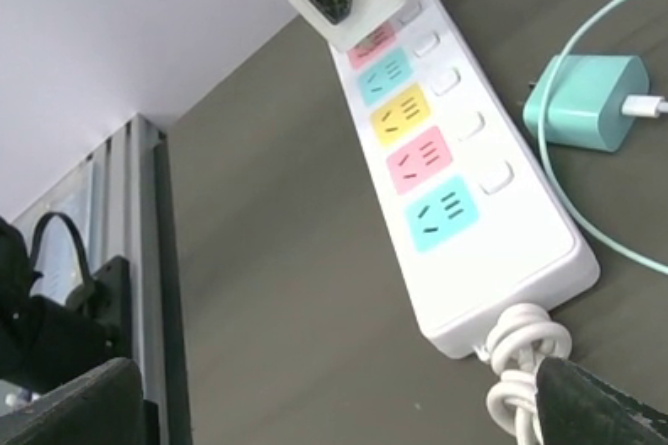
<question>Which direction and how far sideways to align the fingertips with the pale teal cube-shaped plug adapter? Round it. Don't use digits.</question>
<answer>Right eleven centimetres.</answer>
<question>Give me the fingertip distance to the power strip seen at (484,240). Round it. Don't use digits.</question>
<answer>Sixteen centimetres.</answer>
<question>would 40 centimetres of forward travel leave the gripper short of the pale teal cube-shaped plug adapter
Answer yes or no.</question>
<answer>No.</answer>
